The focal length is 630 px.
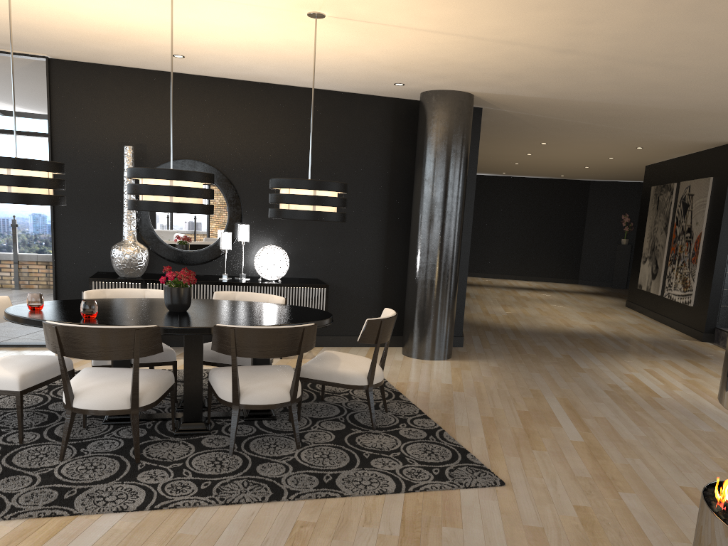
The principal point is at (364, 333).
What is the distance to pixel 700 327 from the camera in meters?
9.01

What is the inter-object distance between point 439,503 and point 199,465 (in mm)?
1371

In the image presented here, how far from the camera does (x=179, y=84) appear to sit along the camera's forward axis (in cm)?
614

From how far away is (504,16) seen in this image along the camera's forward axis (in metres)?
3.91

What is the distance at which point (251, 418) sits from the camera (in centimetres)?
438

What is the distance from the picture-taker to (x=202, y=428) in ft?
13.4

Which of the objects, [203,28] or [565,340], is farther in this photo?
[565,340]

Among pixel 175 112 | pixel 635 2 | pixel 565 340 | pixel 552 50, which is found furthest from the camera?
pixel 565 340

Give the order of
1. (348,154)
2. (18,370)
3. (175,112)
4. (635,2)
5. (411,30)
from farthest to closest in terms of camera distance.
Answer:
(348,154)
(175,112)
(411,30)
(18,370)
(635,2)

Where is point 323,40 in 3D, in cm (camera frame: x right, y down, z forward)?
(-31, -219, 470)

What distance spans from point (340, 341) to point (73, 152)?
328 centimetres

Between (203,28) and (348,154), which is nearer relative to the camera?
(203,28)

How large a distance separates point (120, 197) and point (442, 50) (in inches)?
135

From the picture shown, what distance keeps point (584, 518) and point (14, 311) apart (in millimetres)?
3512

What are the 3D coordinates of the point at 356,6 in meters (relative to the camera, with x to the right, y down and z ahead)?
(-0.05, -2.02, 3.88)

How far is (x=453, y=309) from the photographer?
6716mm

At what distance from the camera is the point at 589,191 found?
649 inches

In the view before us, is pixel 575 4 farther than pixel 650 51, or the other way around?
pixel 650 51

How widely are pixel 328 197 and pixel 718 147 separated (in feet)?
24.1

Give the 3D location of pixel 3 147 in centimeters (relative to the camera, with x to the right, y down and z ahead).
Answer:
(-335, -173, 585)

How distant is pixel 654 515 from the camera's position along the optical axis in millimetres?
3323

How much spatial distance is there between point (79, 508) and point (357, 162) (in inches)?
189

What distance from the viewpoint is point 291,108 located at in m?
6.47
